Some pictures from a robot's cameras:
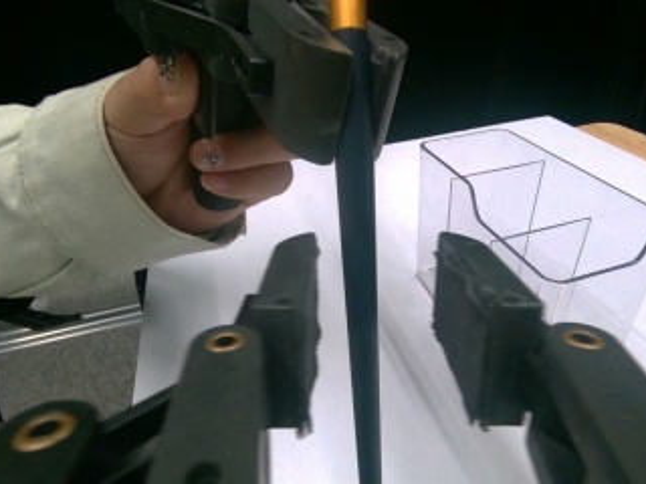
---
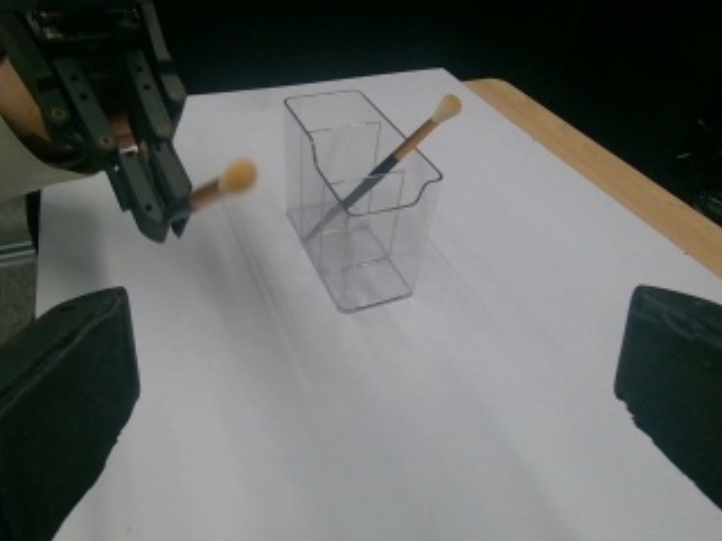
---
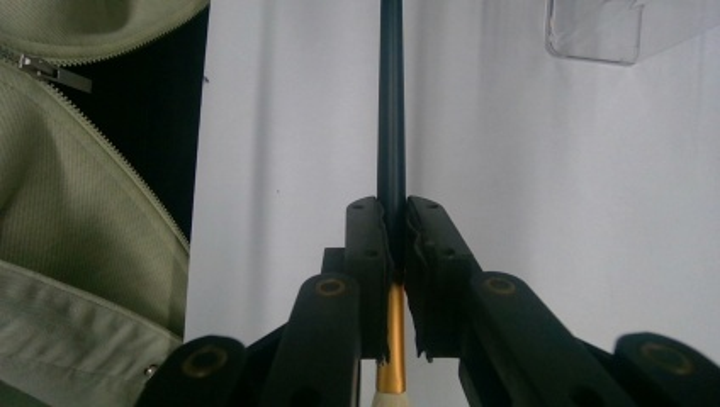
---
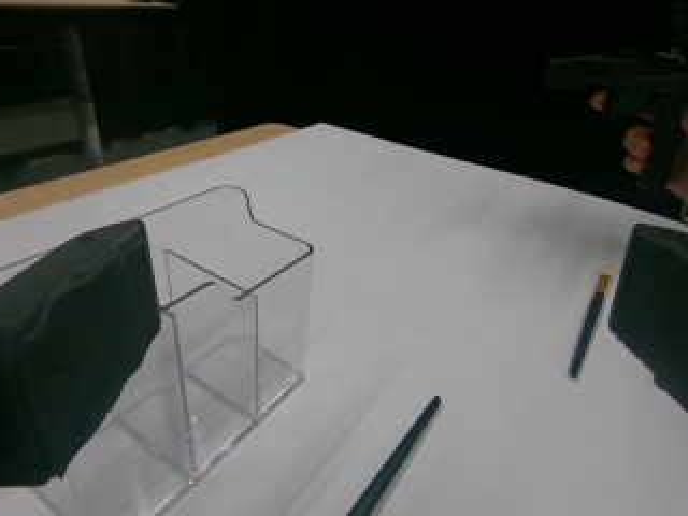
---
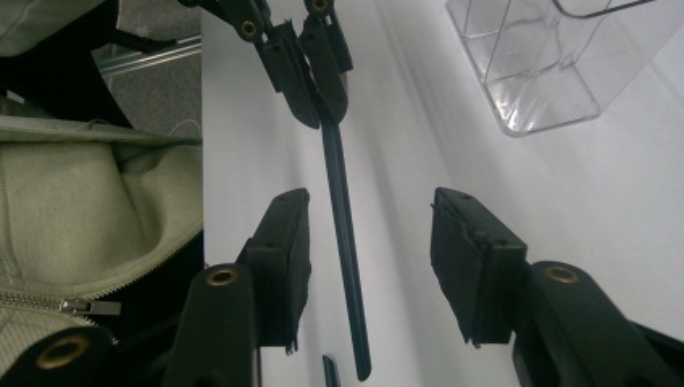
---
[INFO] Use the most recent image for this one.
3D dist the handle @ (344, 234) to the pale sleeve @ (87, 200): 21.2 centimetres.
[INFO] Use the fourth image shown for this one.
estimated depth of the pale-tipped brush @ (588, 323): 33.1 centimetres.
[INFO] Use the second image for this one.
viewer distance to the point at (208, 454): 26.2 centimetres.
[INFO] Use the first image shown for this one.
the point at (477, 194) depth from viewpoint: 26.2 centimetres.
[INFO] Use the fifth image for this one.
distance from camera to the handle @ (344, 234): 14.4 centimetres.
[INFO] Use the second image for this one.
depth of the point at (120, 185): 21.9 centimetres.
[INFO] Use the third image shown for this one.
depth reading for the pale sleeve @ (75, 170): 21.0 centimetres.
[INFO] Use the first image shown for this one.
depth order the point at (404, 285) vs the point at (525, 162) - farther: The point at (404, 285).
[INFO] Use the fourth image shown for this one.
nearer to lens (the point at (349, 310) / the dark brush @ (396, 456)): The dark brush @ (396, 456).
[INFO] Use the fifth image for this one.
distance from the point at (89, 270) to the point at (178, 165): 13.5 centimetres.
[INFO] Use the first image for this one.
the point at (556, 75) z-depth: 114.1 centimetres.
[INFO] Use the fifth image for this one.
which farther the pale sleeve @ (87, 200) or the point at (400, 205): The pale sleeve @ (87, 200).
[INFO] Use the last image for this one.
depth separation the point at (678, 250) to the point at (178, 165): 16.0 centimetres.
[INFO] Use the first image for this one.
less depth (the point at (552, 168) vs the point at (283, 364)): The point at (283, 364).
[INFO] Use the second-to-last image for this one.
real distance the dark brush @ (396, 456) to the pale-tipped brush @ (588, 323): 19.1 centimetres.
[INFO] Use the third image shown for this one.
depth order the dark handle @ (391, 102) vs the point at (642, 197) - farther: The point at (642, 197).
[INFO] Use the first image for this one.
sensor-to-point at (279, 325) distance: 7.3 centimetres.
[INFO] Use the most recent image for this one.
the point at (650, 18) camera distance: 13.9 centimetres.
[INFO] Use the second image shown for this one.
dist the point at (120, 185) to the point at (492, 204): 33.3 centimetres.
